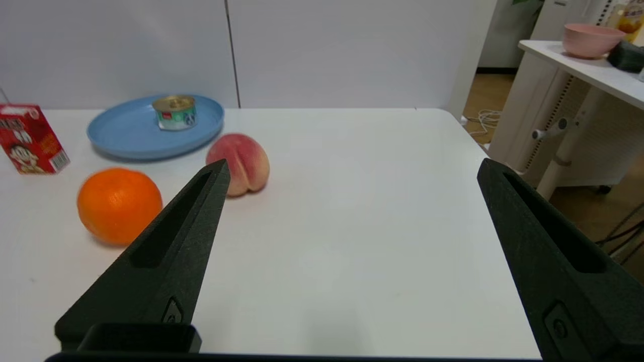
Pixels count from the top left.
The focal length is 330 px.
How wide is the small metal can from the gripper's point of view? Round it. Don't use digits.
Six centimetres
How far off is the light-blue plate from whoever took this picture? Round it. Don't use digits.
Fifty-one centimetres
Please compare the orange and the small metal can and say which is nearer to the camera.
The orange
